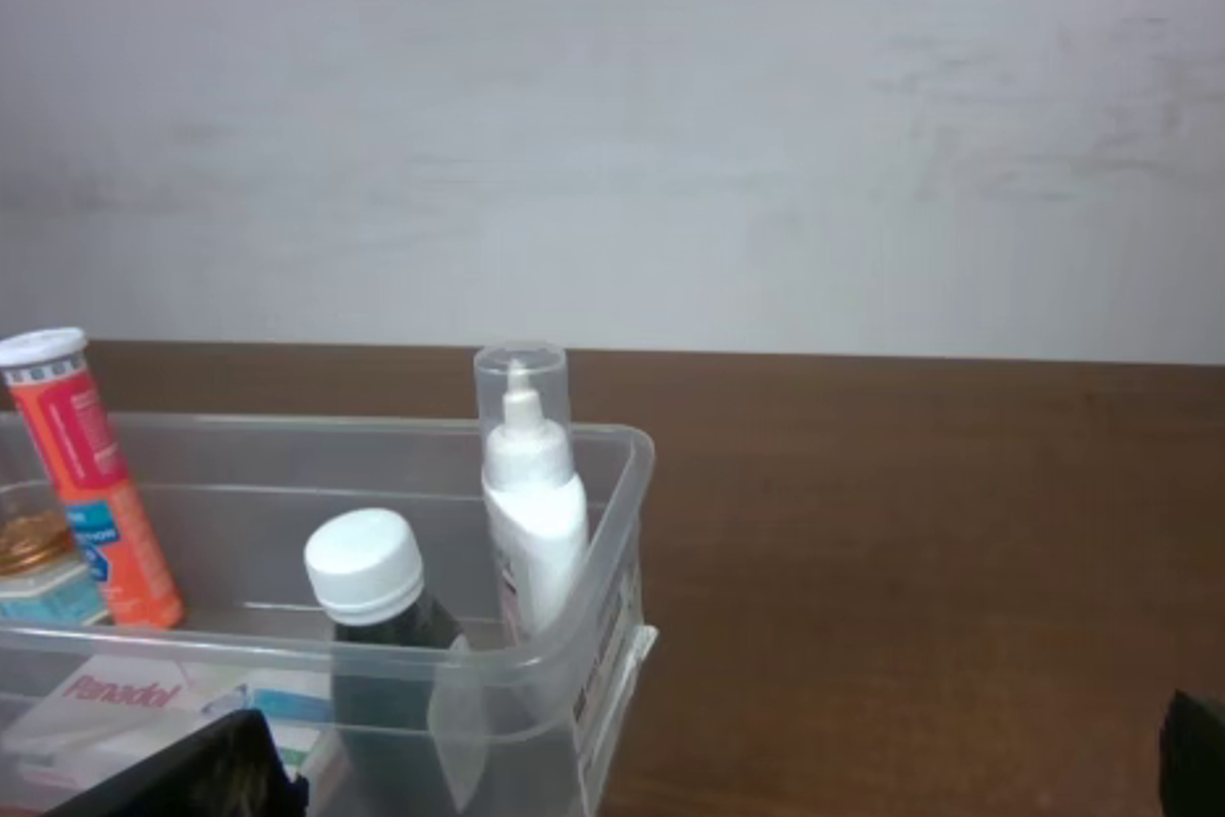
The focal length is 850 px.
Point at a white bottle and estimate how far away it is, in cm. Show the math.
Location: (532, 488)
Opposite edges: (486, 506), (582, 491)
Size in the image = sqrt((582 - 486)**2 + (506 - 491)**2) = 97 px
Real size ~ 3.2 cm
Distance from the camera = focal length * real size / size in the image = 850 * 3.2 / 97 = 28.0 cm
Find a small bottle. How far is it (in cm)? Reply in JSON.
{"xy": [40, 582], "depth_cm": 36.8}
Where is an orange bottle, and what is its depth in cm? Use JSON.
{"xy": [40, 360], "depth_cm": 32.8}
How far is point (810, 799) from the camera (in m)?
0.290
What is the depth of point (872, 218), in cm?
56.7
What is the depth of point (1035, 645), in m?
0.347
